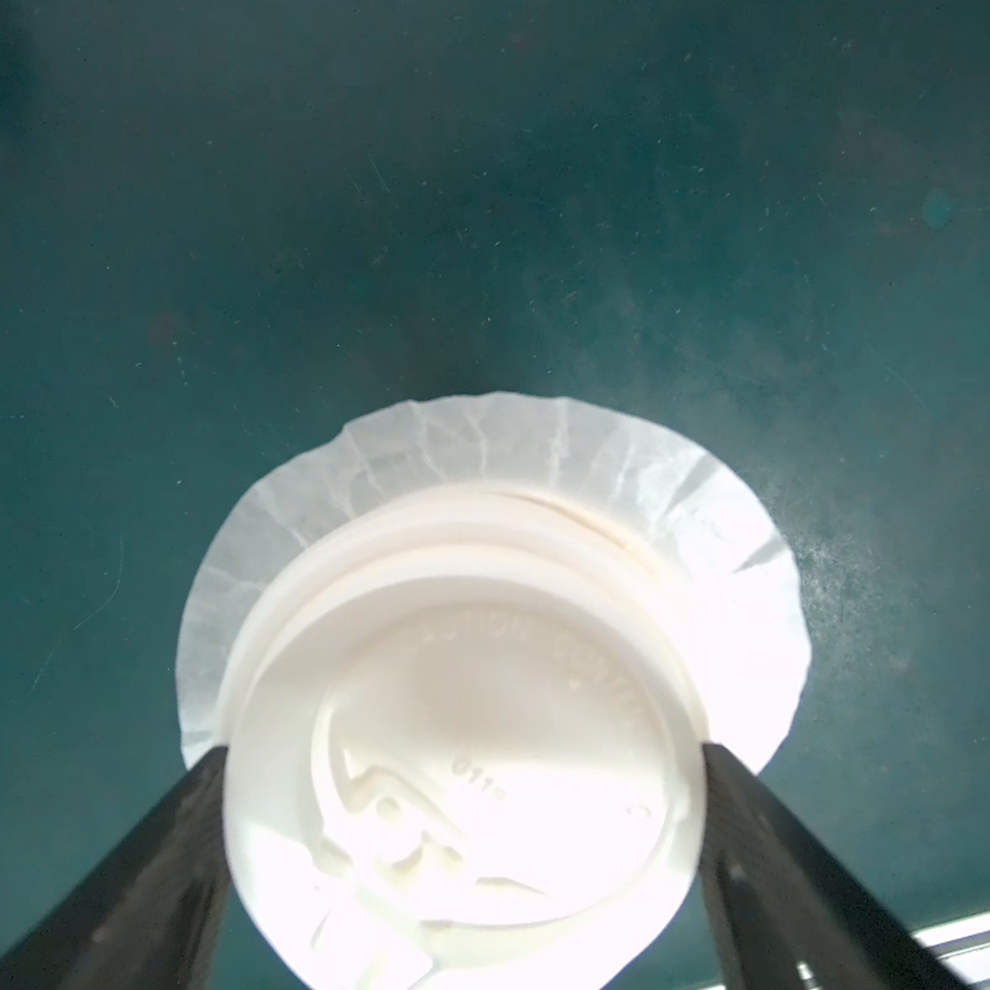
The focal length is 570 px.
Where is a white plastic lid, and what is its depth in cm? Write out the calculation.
Location: (463, 724)
Edge pixels: (226, 740), (706, 735)
Apparent size = √((706 − 226)² + (740 − 735)²) = 480 px
Physical size ≈ 8.4 cm
Distance = focal length × physical size / apparent size = 570 × 8.4 / 480 = 10.0 cm
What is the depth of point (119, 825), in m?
0.324
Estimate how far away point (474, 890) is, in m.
0.099
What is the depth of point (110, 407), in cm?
27.5
